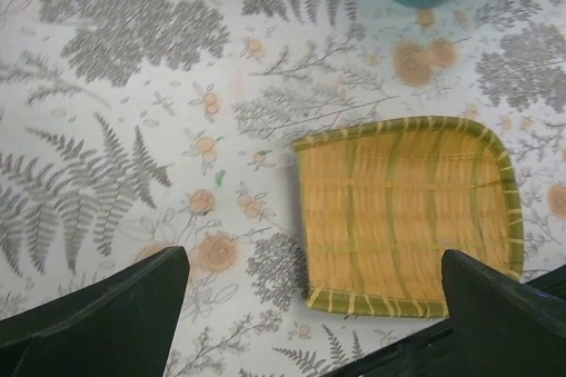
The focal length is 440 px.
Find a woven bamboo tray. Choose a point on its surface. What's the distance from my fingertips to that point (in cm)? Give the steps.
Where the fingertips would meet: at (313, 260), depth ≈ 14.9 cm
Woven bamboo tray: at (398, 191), depth ≈ 37.7 cm
Forward = object depth - fingertip depth = 37.7 - 14.9 = 22.8 cm
Right of the fingertips ≈ 7.2 cm
Down from the fingertips ≈ -3.2 cm
Distance = sqrt(forward^2 + right^2 + down^2) = sqrt(22.8^2 + 7.2^2 + (-3.2)^2) = 24.1 cm
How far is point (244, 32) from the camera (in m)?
0.354
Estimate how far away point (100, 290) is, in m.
0.102
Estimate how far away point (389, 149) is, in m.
0.365
